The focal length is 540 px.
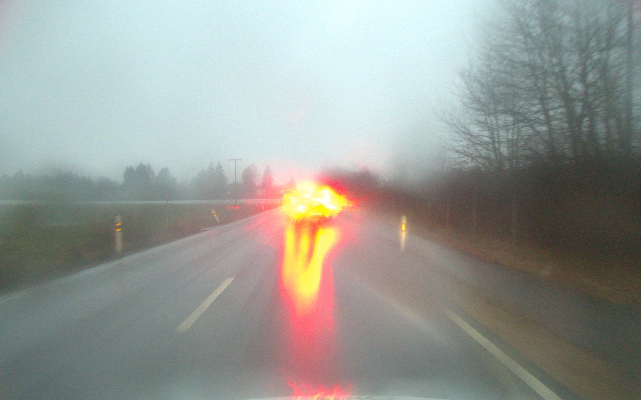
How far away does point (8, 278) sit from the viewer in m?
10.9

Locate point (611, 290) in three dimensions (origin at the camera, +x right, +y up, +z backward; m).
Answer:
(5.76, -1.81, -10.88)

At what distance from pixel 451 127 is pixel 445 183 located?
372 centimetres

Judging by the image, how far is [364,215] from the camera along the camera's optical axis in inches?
1444

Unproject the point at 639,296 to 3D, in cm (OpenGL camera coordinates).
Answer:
(584, -178, -1004)

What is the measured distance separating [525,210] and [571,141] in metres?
6.61

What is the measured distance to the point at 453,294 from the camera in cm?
927

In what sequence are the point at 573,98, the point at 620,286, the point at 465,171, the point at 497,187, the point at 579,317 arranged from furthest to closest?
the point at 465,171 → the point at 497,187 → the point at 573,98 → the point at 620,286 → the point at 579,317

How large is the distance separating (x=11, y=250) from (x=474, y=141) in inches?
1019

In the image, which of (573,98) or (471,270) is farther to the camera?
(573,98)

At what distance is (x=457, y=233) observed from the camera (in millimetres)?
27555

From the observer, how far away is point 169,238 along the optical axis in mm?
22147

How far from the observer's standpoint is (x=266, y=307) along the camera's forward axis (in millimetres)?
7652

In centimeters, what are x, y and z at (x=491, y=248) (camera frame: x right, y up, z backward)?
(573, -171, -1864)

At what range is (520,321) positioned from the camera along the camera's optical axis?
7539 mm

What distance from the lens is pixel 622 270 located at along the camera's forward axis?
12836mm

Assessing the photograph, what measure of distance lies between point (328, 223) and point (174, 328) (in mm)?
16164

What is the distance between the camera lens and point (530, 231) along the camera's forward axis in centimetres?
2043

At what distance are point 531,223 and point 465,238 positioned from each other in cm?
441

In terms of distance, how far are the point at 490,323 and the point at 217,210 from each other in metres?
29.3

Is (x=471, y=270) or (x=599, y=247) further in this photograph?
(x=599, y=247)

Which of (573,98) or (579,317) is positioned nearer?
(579,317)

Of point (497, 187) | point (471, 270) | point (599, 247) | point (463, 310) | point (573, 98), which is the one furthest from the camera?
point (497, 187)
